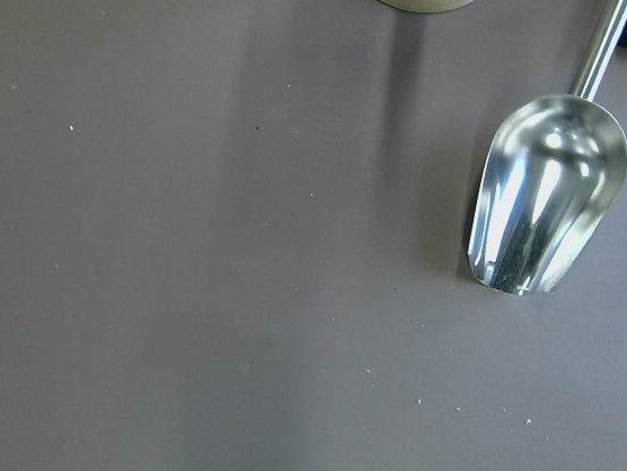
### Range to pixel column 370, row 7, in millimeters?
434

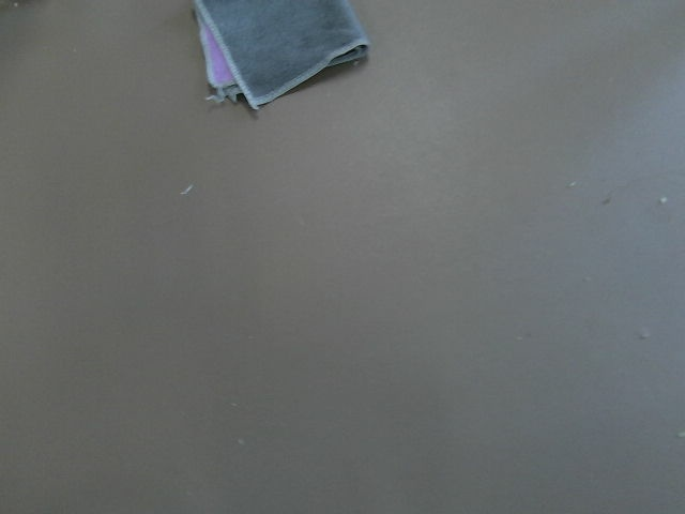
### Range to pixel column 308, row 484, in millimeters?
302

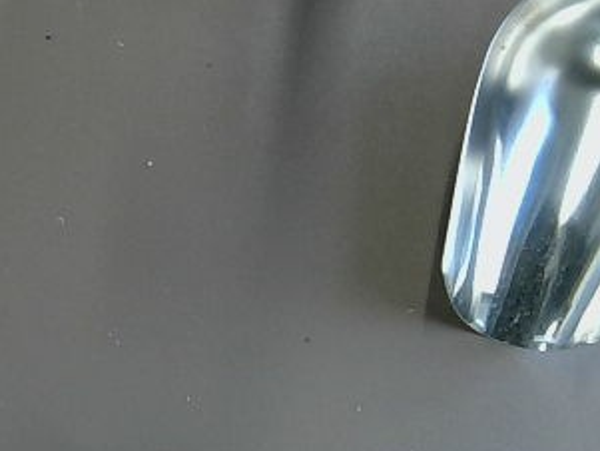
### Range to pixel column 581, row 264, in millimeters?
358

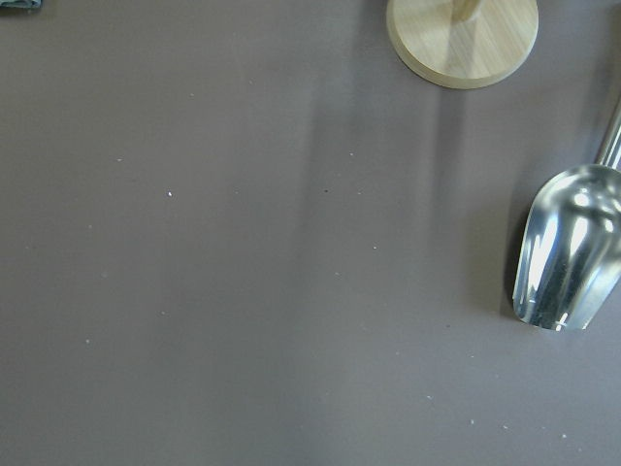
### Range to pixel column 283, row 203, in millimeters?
428

